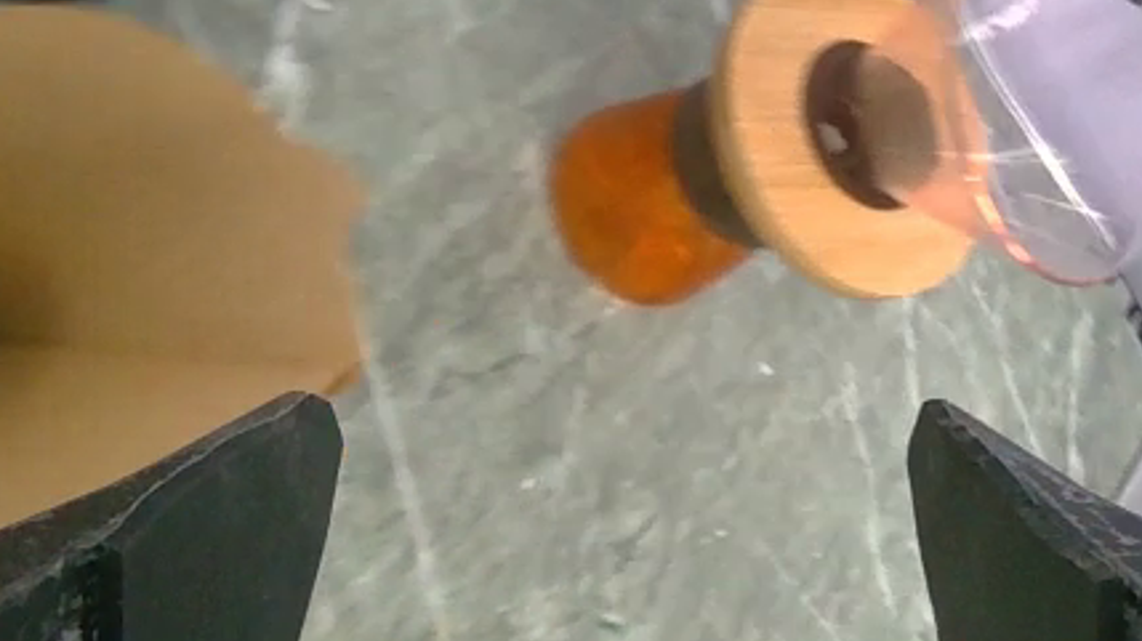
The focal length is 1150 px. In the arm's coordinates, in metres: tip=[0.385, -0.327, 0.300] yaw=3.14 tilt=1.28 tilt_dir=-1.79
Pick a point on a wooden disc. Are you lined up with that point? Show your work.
Wooden disc: pixel (869, 251)
Spot straight below the gripper: (144, 557)
Gap right in the picture ≈ 0.182 m
Gap up in the picture ≈ 0.101 m
Picture right, in the arm's axes = (cos(yaw), sin(yaw)) = (cos(3.14), sin(3.14)) = (-1.000, 0.002)
Picture up, in the arm's axes = (-sin(yaw), cos(yaw)) = (-0.002, -1.000)
Move = gap right * picture right + gap up * picture up = 0.182 * (-1.000, 0.002) + 0.101 * (-0.002, -1.000) = (-0.182, -0.101) m
Goal = tip + move = (0.385, -0.327) + (-0.182, -0.101) = (0.203, -0.428) m
Distance to move = sqrt((-0.182)^2 + (-0.101)^2) = 0.208 m
Lined up (within 0.02 m)? 0.208 >= 0.02, so no
